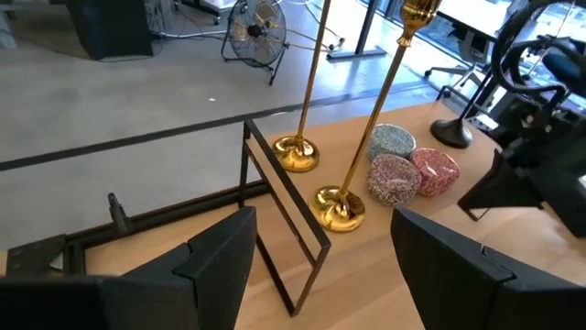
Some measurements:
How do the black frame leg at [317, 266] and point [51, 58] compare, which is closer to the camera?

black frame leg at [317, 266]

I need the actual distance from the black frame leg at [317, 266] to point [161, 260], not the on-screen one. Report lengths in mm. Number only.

255

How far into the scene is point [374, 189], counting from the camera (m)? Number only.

0.355

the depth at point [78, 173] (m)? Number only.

1.523

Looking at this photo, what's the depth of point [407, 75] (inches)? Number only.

115.6

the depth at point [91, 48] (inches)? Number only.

86.8

